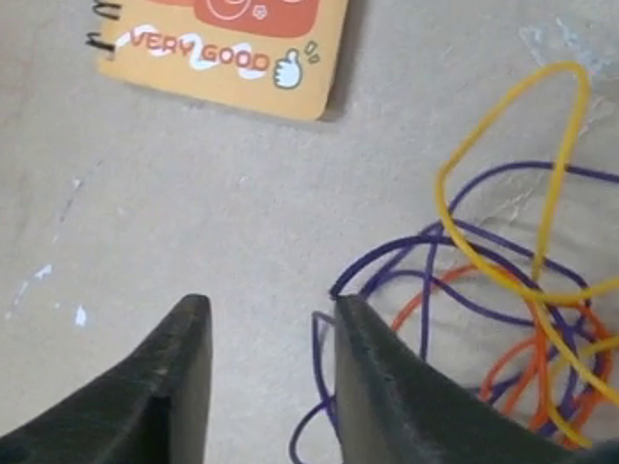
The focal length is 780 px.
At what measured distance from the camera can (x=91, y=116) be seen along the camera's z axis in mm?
262

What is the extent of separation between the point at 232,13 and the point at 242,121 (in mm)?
34

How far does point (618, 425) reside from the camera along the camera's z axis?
0.213 m

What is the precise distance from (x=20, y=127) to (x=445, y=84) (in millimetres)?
152

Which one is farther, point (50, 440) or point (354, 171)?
point (354, 171)

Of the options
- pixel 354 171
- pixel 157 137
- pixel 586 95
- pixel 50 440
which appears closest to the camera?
pixel 50 440

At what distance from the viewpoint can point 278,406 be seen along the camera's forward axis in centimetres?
25.0

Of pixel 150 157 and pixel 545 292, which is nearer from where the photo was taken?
pixel 545 292

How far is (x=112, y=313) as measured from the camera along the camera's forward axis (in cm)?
26.9

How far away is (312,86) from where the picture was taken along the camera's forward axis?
0.223 m

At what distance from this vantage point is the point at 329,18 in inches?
8.59

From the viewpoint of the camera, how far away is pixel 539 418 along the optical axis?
219 mm

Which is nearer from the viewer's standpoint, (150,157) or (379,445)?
(379,445)

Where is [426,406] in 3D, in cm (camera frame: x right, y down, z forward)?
(1.3, 2.0, 9.0)

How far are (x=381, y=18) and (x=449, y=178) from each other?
5.0 centimetres

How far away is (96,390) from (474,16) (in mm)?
159

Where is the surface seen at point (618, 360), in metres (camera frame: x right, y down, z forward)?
(0.083, 0.035, 0.211)

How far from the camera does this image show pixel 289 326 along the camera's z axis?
0.804ft

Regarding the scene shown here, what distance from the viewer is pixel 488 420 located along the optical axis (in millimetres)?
87

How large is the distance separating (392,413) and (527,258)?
0.458 feet

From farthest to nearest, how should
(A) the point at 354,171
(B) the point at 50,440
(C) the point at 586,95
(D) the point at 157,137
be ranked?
1. (D) the point at 157,137
2. (A) the point at 354,171
3. (C) the point at 586,95
4. (B) the point at 50,440

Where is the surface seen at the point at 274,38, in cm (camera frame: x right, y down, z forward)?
(-1.0, -5.6, 22.4)
